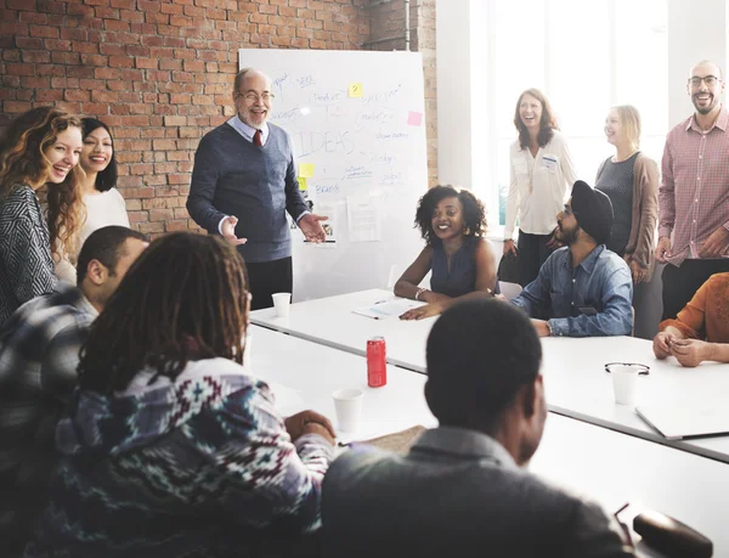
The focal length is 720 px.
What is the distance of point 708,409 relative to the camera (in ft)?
6.15

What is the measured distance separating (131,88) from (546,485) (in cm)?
453

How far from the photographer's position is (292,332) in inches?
119

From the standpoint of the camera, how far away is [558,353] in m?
2.51

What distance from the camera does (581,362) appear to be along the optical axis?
2373 mm

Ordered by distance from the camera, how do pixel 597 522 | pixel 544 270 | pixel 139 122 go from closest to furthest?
1. pixel 597 522
2. pixel 544 270
3. pixel 139 122

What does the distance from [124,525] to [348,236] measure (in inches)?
161

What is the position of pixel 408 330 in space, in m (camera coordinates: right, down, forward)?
(0.18, 0.21, 2.94)

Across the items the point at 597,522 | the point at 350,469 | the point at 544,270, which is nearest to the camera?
the point at 597,522

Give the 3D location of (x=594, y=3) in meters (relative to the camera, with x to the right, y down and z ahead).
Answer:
(1.61, -1.93, 5.04)

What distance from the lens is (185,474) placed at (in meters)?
1.12

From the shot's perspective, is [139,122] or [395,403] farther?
[139,122]

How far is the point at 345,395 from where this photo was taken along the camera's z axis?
74.1 inches

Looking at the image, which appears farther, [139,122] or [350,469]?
[139,122]

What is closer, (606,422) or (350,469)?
(350,469)

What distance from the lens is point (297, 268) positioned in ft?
16.8

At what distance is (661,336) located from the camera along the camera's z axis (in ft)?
7.80

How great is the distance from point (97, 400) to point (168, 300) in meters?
0.19

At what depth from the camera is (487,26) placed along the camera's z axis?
5.76 m

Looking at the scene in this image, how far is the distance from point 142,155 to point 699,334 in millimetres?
3668

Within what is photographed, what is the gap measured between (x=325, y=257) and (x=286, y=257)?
1.09 meters

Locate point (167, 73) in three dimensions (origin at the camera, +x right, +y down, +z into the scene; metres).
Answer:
(-1.34, -1.40, 4.89)

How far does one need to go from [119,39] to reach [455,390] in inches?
174
